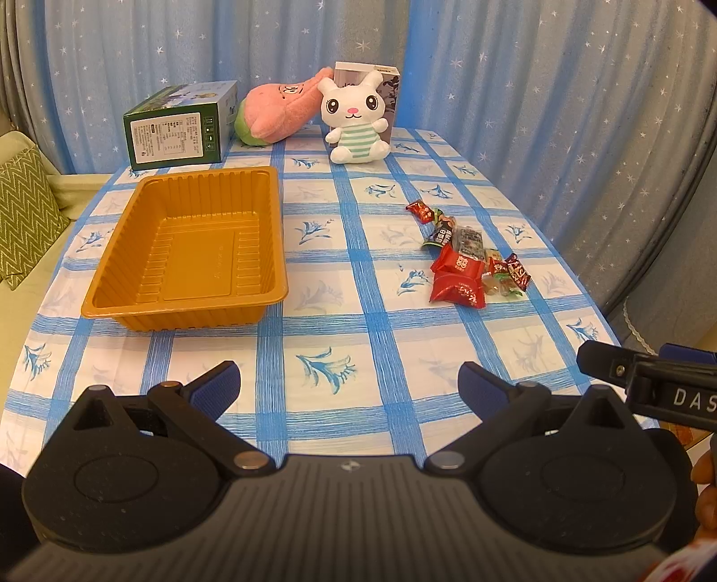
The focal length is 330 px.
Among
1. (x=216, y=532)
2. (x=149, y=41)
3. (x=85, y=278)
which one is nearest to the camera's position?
(x=216, y=532)

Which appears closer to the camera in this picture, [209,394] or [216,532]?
[216,532]

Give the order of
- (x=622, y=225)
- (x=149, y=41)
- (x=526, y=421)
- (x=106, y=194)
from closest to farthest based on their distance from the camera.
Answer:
(x=526, y=421)
(x=106, y=194)
(x=149, y=41)
(x=622, y=225)

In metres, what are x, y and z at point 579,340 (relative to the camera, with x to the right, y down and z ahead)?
(0.308, 0.077, 0.368)

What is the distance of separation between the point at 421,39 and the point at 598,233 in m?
0.963

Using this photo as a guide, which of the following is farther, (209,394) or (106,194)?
(106,194)

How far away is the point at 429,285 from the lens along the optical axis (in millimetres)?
418

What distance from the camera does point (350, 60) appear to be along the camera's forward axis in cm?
70.8

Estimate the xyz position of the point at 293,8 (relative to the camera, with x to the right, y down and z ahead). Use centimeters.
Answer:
(-15.0, -73.5, 66.2)

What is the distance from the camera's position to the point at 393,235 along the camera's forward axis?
486 millimetres

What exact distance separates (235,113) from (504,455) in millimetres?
828

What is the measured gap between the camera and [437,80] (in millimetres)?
782

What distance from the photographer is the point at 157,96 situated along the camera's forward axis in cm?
58.5

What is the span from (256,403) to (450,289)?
0.817 ft

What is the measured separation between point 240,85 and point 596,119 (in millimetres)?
1096

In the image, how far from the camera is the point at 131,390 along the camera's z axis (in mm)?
268

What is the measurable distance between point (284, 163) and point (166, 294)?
0.369 metres

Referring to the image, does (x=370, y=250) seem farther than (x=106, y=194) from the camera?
No

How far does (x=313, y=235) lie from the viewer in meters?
0.465

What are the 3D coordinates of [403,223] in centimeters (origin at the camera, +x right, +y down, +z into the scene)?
(8.4, -9.2, 50.8)

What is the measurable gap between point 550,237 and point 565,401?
1235 millimetres

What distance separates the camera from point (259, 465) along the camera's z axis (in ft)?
0.190

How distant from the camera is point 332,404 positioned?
29.3 centimetres
